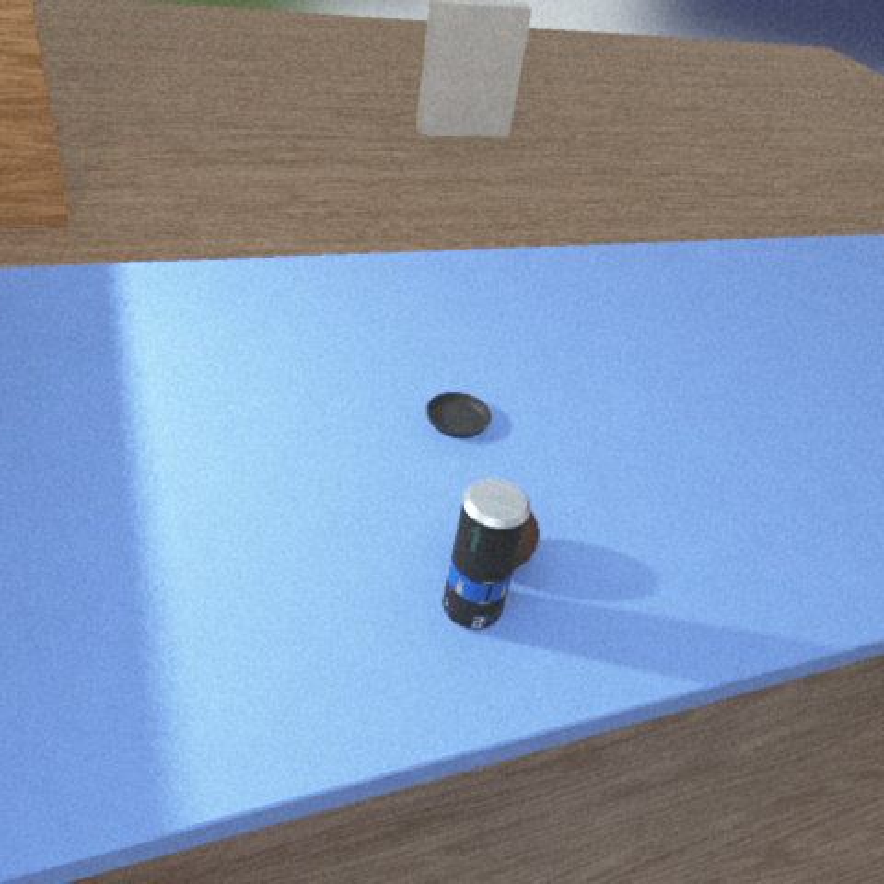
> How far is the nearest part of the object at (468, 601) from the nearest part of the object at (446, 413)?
19.3 cm.
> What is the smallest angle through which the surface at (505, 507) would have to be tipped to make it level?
0 deg.
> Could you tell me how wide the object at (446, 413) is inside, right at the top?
6.8 cm.
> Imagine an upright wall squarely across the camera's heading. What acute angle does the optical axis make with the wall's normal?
40 deg.
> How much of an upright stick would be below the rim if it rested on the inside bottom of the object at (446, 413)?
1.0 cm.
